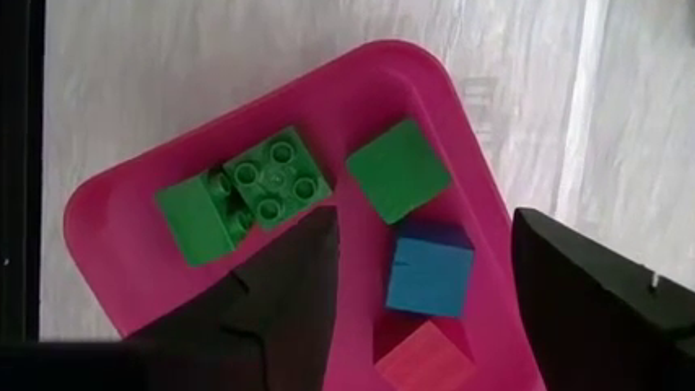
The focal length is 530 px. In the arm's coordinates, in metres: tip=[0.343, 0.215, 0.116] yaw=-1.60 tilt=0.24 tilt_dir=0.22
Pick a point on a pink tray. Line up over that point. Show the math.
Pink tray: pixel (140, 225)
Going straight down, the gripper lands at: (418, 163)
Offset right in the image ≈ -0.114 m
Offset up in the image ≈ -0.029 m
Image right, in the arm's axes = (cos(yaw), sin(yaw)) = (cos(-1.60), sin(-1.60)) = (-0.029, -1.000)
Image up, in the arm's axes = (-sin(yaw), cos(yaw)) = (1.000, -0.029)
Move = offset right * image right + offset up * image up = -0.114 * (-0.029, -1.000) + (-0.029) * (1.000, -0.029) = (-0.026, 0.115) m
Goal = tip + move = (0.343, 0.215) + (-0.026, 0.115) = (0.317, 0.330) m
Distance to move = sqrt((-0.026)^2 + 0.115^2) = 0.118 m
Lined up before the move (within 0.02 m)? 0.118 >= 0.02, so no
